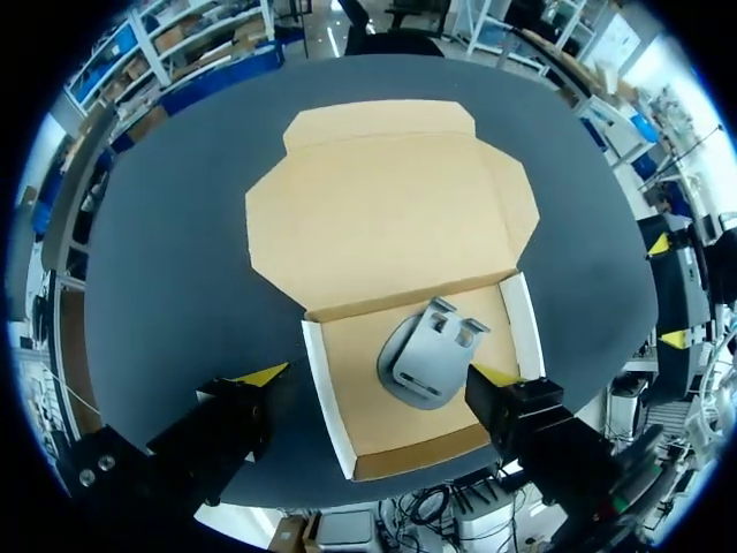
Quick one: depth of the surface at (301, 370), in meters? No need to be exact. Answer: 0.21 meters
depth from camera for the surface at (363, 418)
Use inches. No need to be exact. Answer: 8 inches
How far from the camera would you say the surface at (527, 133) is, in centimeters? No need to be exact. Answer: 30 centimeters
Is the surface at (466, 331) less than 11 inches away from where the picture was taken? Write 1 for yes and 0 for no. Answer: 1
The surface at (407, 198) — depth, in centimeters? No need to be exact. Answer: 20 centimeters
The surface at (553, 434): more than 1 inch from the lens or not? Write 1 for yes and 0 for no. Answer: 1
